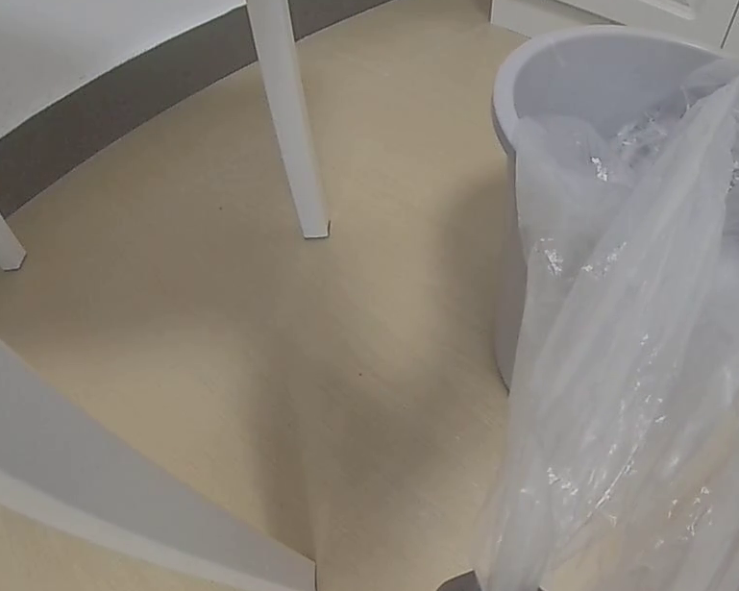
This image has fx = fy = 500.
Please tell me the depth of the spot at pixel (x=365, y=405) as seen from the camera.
About 40 centimeters from the camera.

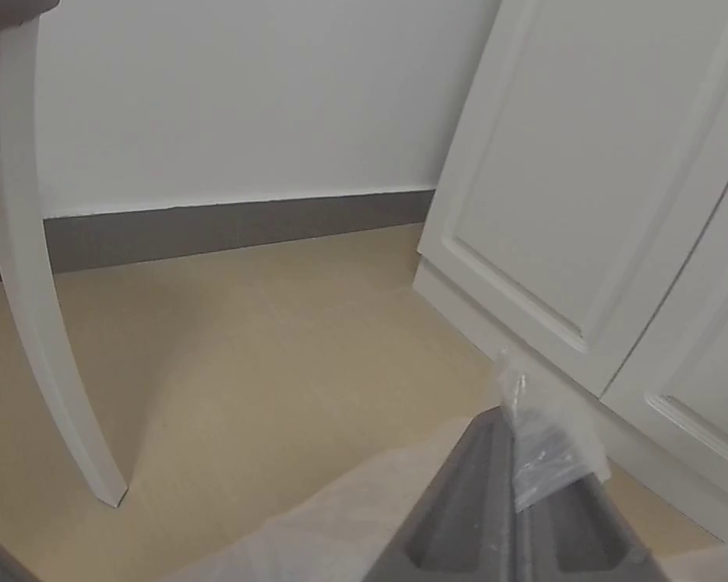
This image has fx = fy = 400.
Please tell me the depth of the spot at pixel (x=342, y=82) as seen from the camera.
About 66 centimeters from the camera.

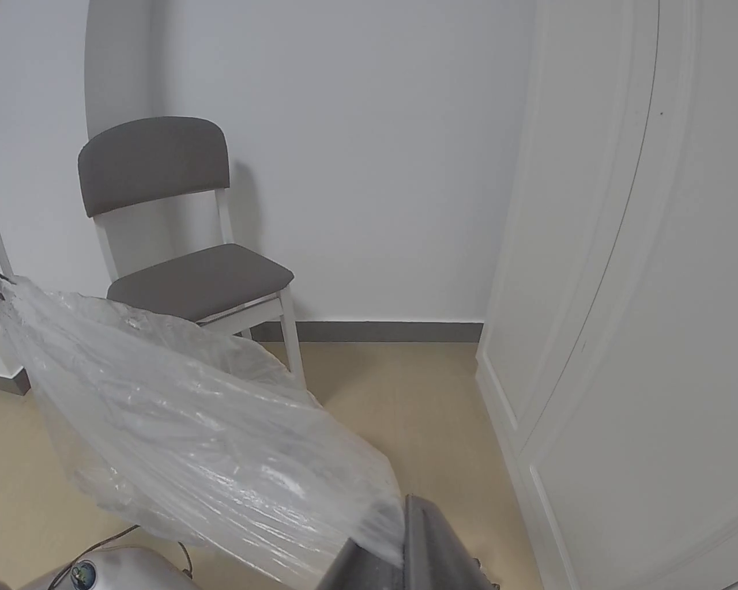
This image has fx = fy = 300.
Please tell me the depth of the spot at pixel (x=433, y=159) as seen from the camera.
About 86 centimeters from the camera.

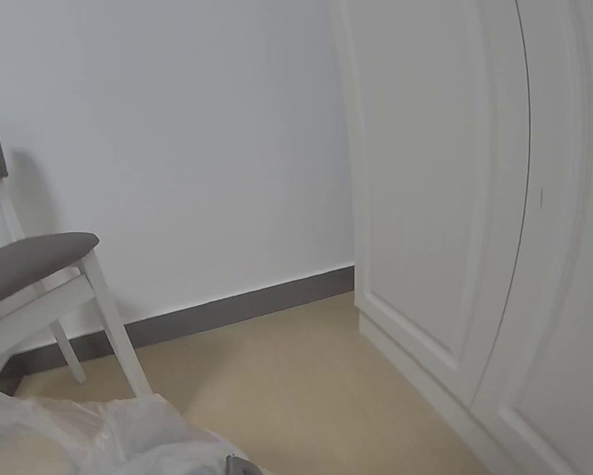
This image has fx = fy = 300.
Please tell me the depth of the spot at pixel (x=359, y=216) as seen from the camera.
About 70 centimeters from the camera.

